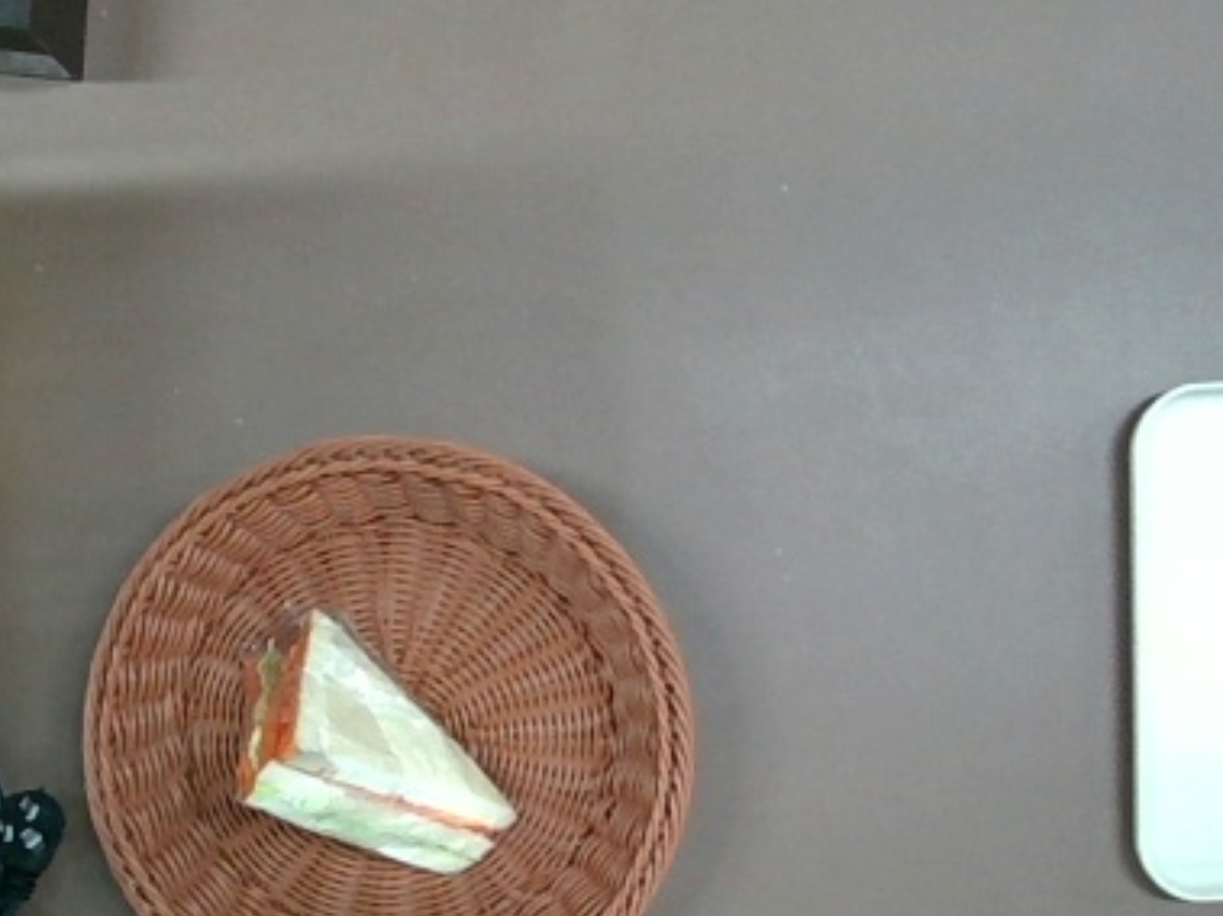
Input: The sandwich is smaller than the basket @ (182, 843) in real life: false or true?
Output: true
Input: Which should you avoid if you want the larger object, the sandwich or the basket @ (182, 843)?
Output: the sandwich
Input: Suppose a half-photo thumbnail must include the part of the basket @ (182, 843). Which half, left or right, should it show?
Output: left
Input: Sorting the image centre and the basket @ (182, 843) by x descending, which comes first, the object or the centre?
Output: the centre
